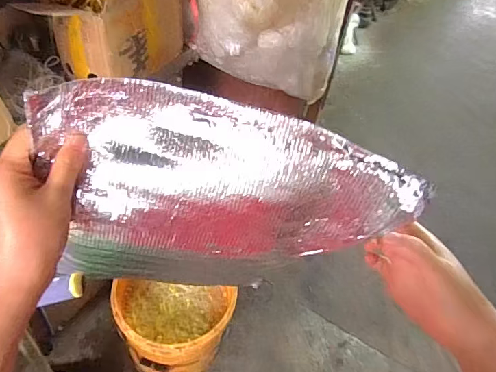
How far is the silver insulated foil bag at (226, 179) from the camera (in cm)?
31.5
